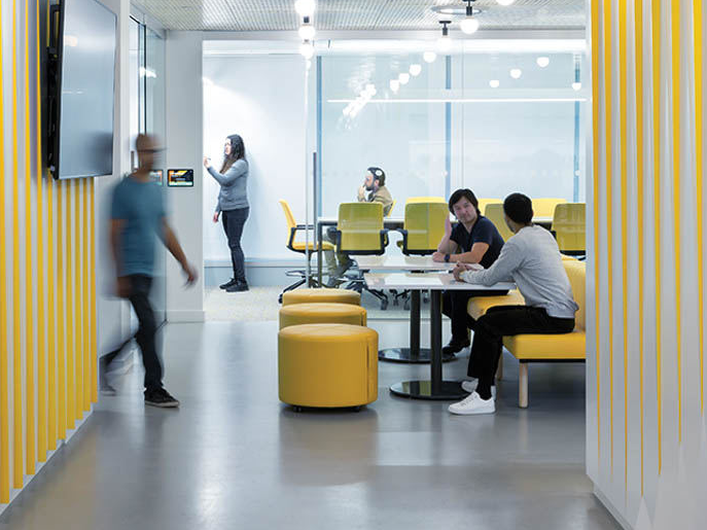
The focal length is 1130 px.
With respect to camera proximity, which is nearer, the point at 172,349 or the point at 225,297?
the point at 172,349

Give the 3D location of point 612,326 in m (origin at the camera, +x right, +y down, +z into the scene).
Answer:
(1.24, 0.29, 5.53)

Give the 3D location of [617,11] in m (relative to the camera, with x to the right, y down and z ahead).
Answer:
(1.24, -1.19, 5.29)

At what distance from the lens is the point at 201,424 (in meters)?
7.10

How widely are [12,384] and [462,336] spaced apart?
15.3 feet

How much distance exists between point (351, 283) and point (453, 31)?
300 cm

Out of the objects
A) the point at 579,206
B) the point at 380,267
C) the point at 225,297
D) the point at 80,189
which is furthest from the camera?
the point at 225,297

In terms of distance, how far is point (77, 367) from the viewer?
7.01 m

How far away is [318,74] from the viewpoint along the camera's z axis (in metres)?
12.9

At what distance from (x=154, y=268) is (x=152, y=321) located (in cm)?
35

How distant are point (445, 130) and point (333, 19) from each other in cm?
234

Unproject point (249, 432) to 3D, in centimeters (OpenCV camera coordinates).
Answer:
(-63, 101, 693)

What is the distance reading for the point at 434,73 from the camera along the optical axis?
507 inches

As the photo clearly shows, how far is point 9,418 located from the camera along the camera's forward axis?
543cm

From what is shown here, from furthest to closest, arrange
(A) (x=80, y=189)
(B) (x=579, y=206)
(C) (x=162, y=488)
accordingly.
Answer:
(B) (x=579, y=206)
(A) (x=80, y=189)
(C) (x=162, y=488)

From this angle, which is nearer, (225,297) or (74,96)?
(74,96)

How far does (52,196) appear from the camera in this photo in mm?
6330

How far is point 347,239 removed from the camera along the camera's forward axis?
11844 millimetres

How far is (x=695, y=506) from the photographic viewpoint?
4193 millimetres

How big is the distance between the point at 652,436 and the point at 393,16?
7117 mm

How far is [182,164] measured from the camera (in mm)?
11600

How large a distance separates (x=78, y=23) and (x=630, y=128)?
3030mm

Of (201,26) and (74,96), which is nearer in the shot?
(74,96)
